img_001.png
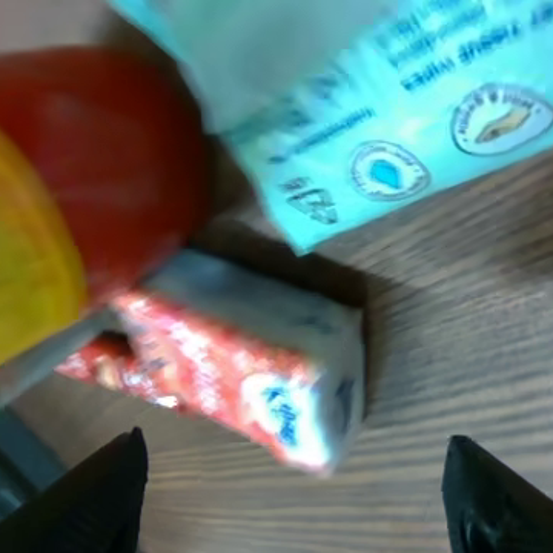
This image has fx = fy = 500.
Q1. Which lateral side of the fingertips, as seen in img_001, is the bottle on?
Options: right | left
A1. left

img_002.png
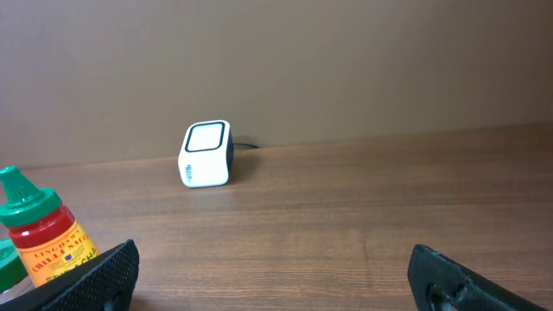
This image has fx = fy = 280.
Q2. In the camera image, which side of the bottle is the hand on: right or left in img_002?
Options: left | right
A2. right

